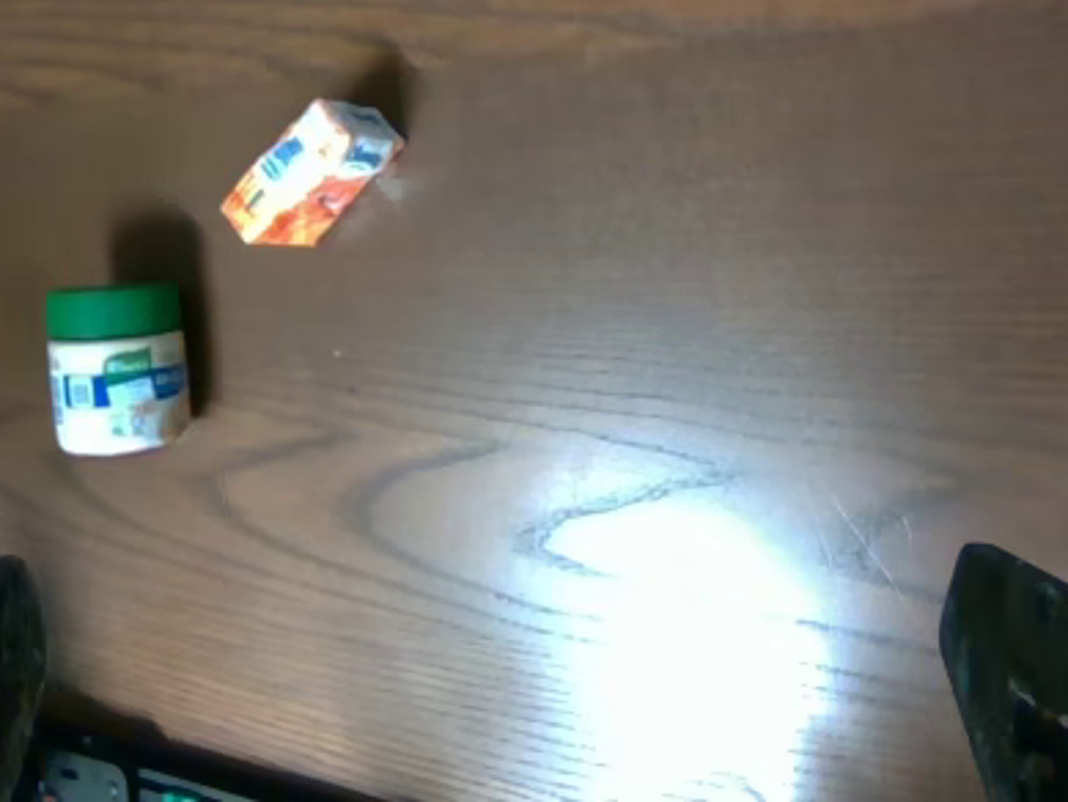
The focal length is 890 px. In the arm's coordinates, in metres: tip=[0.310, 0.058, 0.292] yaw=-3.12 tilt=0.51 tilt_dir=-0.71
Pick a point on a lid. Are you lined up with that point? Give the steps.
Lid: at (91, 311)
Spot straight below the gripper: (758, 327)
Gap right in the picture ≈ -0.312 m
Gap up in the picture ≈ -0.003 m
Picture right, in the arm's axes = (cos(yaw), sin(yaw)) = (cos(-3.12), sin(-3.12)) = (-1.000, -0.022)
Picture up, in the arm's axes = (-sin(yaw), cos(yaw)) = (0.022, -1.000)
Move = gap right * picture right + gap up * picture up = -0.312 * (-1.000, -0.022) + (-0.003) * (0.022, -1.000) = (0.312, 0.010) m
Goal = tip + move = (0.310, 0.058) + (0.312, 0.010) = (0.622, 0.068) m
Distance to move = sqrt(0.312^2 + 0.010^2) = 0.312 m
Lined up (within 0.02 m)? 0.312 >= 0.02, so no
